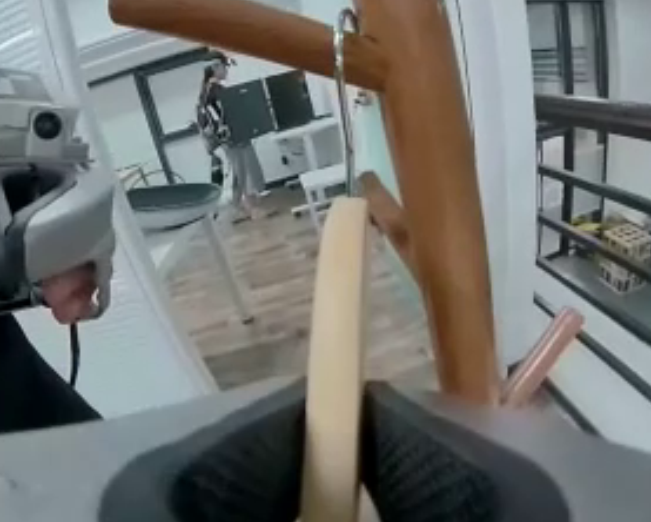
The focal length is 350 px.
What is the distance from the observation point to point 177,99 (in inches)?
147.81

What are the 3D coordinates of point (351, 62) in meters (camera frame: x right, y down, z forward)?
(0.008, -0.066, 0.107)

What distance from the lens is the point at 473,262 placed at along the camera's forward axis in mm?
139

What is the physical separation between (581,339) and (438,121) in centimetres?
150.1

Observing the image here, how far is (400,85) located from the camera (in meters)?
0.111

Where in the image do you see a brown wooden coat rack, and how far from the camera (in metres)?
(403, 31), 0.101 metres

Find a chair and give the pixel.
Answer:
[179, 203]

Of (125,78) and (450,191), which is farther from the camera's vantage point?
(125,78)

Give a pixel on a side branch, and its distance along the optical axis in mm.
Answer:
(215, 27), 89 mm

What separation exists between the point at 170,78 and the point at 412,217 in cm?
444.0

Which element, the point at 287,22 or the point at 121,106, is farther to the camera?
the point at 121,106

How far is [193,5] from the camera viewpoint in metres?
0.084

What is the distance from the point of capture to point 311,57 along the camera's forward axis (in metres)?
0.103

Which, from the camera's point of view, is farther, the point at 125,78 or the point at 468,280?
the point at 125,78

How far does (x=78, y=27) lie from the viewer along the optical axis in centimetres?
281.6

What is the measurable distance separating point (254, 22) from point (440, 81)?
0.212 feet

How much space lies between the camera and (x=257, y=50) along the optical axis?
0.099m

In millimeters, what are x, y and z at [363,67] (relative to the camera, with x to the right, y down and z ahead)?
(12, -66, 108)

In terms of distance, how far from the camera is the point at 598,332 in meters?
1.227

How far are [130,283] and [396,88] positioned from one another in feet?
3.191

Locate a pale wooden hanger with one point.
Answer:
(325,382)
